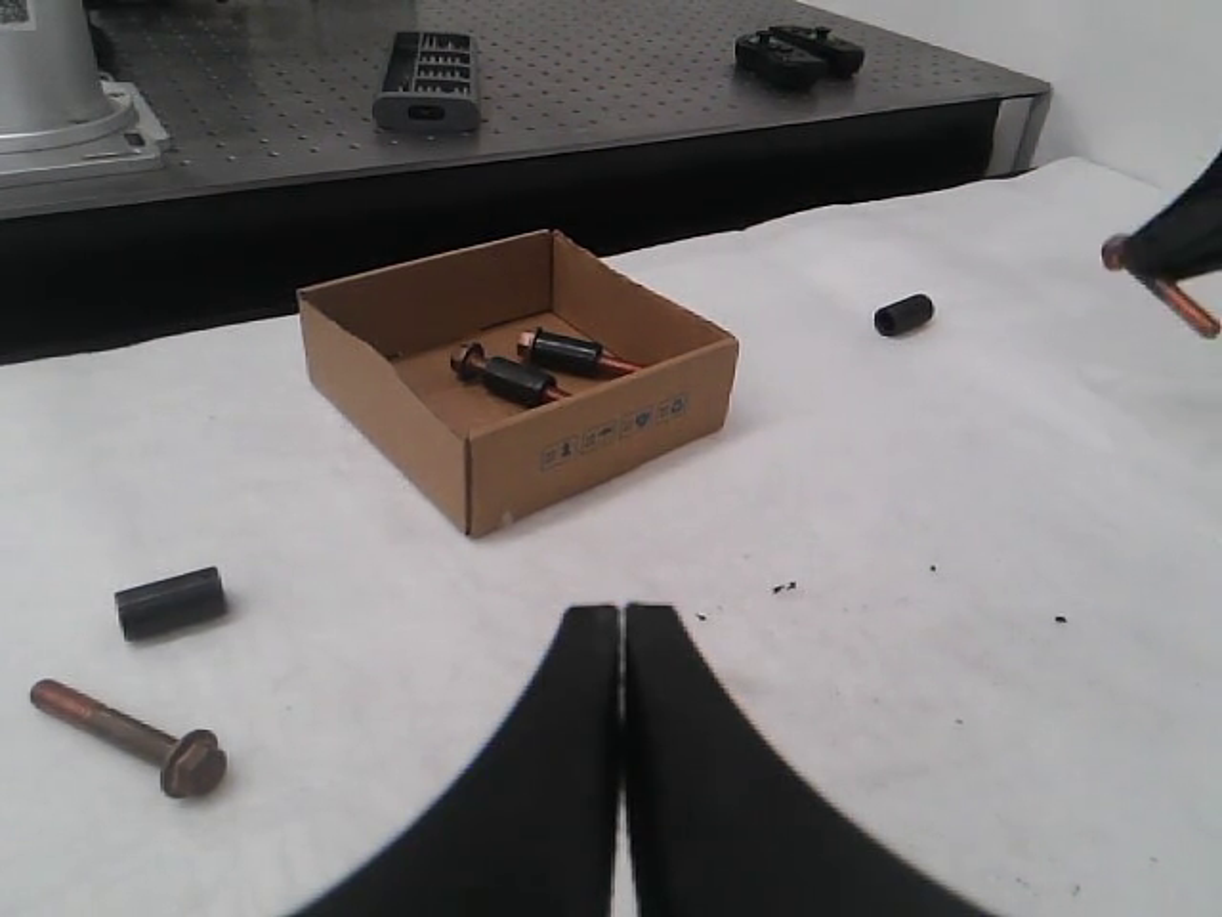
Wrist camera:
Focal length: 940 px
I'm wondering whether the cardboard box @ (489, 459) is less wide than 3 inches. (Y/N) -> N
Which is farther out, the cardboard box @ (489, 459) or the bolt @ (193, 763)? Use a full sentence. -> In this photo, of the cardboard box @ (489, 459) and the bolt @ (193, 763), the more distant one is the cardboard box.
